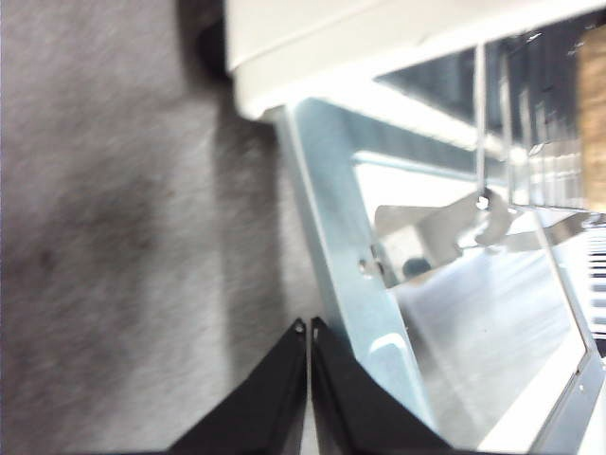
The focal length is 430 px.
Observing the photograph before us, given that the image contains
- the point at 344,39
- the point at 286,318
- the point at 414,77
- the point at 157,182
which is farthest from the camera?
the point at 414,77

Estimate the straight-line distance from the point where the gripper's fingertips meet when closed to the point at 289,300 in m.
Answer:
0.067

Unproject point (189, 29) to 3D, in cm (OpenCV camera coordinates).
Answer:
(-4.4, -7.2, 15.7)

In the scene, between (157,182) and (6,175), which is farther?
(157,182)

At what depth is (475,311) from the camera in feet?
0.822

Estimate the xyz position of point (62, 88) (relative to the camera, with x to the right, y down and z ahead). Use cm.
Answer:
(-7.1, -4.0, 12.3)

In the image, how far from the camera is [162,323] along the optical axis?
0.469ft

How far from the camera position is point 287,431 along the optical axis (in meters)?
0.089

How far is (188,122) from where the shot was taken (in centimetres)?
15.5

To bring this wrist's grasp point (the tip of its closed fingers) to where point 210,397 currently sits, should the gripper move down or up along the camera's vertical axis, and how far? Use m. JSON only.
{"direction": "down", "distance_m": 0.032}

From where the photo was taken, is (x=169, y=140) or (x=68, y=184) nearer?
(x=68, y=184)

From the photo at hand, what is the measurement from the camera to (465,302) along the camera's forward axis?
243mm

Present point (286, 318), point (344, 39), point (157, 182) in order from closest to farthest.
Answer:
point (344, 39) < point (157, 182) < point (286, 318)

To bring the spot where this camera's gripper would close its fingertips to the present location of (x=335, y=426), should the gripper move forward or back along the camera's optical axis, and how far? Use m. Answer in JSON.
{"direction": "back", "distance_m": 0.044}

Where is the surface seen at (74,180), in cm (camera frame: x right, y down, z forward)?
(-6.8, -1.4, 12.4)

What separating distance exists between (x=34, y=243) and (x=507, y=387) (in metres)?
0.263

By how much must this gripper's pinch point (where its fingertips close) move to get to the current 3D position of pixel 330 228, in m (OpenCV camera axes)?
(0.005, -0.029, 0.003)

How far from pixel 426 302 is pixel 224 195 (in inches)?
4.46

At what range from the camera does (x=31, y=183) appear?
116mm

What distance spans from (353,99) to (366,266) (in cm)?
7.3

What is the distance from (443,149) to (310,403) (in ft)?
0.491

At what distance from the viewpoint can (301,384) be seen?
104 millimetres

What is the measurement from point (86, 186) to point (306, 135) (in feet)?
0.217

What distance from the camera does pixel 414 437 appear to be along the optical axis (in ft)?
0.218

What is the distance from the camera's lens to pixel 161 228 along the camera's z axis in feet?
0.474

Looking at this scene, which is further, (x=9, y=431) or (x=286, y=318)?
(x=286, y=318)
